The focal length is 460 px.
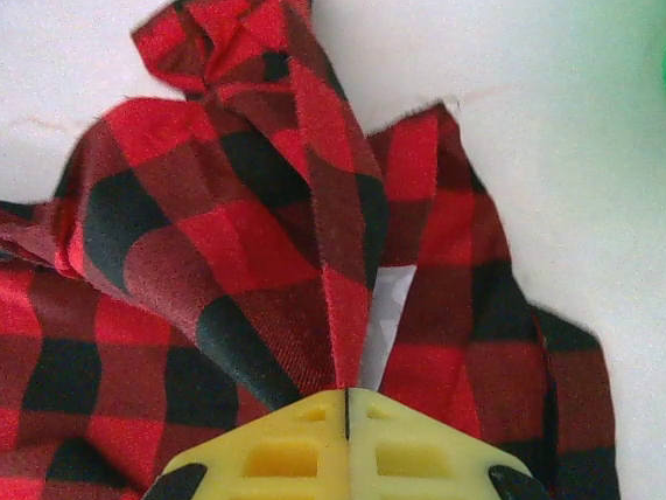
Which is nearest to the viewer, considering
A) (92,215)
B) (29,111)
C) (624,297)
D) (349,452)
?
(349,452)

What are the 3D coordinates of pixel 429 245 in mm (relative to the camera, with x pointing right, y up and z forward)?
(47, 2, 219)

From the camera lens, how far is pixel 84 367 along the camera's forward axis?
0.244 metres

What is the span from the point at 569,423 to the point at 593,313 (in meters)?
0.051

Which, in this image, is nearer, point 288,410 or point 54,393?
point 288,410

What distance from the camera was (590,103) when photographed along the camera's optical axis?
0.228 meters

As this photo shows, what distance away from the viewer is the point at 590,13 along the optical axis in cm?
23.8

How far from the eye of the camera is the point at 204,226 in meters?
0.161

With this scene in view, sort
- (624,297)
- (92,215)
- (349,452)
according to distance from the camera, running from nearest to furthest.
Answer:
(349,452), (92,215), (624,297)

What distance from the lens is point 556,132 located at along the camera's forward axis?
0.749 feet

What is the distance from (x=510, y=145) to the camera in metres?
0.232

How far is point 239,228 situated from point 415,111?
0.418 feet

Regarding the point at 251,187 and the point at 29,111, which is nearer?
the point at 251,187

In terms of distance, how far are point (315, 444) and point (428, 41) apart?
0.786 feet

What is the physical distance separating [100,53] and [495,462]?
0.328 meters

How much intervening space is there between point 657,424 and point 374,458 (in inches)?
7.51

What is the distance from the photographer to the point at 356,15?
26.4 cm

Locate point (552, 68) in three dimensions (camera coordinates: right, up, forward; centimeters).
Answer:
(11.5, 9.5, 23.6)

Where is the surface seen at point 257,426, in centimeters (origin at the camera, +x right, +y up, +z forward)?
(-1.2, -2.9, 7.5)

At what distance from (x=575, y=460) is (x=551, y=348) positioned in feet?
0.153

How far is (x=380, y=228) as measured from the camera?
0.543ft

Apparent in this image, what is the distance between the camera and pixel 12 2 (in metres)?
0.319

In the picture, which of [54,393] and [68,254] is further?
[54,393]
